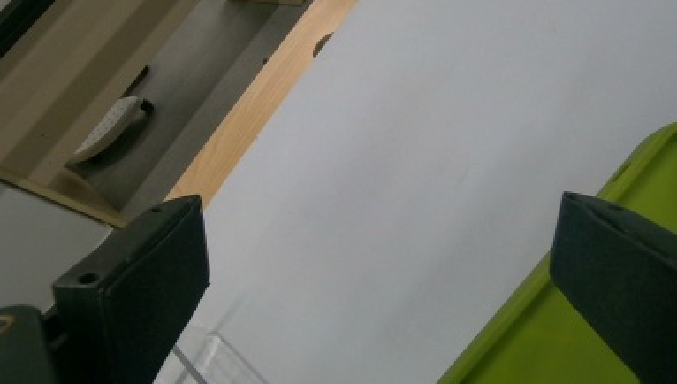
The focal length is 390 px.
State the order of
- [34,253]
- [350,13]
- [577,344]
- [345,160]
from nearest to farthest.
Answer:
[577,344] → [345,160] → [350,13] → [34,253]

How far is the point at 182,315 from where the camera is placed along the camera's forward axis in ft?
0.269

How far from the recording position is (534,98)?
0.953ft

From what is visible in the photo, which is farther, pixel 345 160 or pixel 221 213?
pixel 221 213

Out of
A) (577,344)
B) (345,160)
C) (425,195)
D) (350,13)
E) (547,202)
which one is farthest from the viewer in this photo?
(350,13)

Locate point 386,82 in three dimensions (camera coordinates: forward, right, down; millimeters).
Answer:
(363, 45, -104)

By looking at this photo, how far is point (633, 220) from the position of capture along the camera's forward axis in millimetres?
79

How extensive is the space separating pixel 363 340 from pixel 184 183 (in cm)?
30.0

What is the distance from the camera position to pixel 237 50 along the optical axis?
5.506 ft

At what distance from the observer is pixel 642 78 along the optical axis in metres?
0.262

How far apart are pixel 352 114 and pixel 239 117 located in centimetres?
17.2

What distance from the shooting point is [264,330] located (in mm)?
302

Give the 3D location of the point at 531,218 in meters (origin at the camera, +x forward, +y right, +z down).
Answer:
(0.253, 0.128, 0.017)

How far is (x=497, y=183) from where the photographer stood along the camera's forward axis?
273mm

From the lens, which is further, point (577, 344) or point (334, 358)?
point (334, 358)

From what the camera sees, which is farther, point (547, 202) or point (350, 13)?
point (350, 13)

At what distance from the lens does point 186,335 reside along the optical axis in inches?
12.89

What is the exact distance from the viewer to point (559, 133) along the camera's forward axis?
0.886ft

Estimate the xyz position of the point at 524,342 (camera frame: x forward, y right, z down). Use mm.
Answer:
(133, 65, 52)

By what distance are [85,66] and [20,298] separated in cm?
76.5

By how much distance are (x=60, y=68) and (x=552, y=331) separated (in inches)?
54.51

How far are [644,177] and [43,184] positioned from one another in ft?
4.830

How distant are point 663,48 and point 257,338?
363 mm
